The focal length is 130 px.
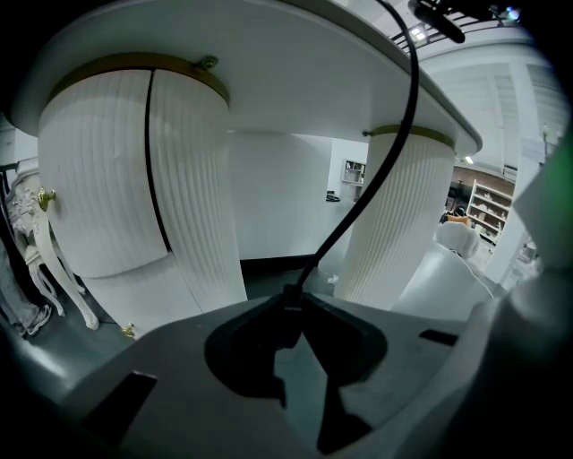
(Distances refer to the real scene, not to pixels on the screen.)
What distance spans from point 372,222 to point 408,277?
0.25 meters

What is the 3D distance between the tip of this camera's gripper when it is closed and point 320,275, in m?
0.73

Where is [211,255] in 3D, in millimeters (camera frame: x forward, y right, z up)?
(224, -136, -49)

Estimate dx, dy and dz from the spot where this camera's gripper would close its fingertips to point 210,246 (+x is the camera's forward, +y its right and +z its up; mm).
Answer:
(110, -142, 23)

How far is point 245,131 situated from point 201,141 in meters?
0.41

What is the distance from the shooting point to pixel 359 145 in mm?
3159

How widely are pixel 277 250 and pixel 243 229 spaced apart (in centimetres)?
22.9

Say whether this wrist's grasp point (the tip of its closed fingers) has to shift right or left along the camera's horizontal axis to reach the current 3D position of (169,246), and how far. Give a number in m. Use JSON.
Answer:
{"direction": "left", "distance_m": 0.161}

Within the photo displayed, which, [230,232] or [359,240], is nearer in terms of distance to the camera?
[230,232]

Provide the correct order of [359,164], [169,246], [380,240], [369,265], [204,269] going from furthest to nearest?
[359,164]
[369,265]
[380,240]
[204,269]
[169,246]

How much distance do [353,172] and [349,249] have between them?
3680 millimetres

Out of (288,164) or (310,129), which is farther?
(288,164)

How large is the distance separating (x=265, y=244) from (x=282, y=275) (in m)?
0.21

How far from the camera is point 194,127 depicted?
135mm

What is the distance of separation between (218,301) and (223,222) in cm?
16.9

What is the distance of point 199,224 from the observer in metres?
0.19

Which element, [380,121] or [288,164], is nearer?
[380,121]

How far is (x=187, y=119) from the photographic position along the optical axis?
0.12 metres

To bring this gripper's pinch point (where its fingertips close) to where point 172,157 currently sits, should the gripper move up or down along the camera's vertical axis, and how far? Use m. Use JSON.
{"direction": "up", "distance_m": 0.137}

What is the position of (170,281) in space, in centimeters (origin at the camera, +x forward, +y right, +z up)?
(15.1, -16.7, -7.5)

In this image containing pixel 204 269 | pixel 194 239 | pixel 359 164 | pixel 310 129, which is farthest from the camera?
pixel 359 164

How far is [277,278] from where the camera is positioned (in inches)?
29.02

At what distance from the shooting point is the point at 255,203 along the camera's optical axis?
24.09 inches

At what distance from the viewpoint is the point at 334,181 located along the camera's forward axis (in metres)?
3.46

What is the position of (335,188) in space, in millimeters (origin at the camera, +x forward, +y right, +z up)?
(3547, 1335, 1108)

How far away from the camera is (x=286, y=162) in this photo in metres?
0.57

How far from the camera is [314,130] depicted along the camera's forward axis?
0.44m
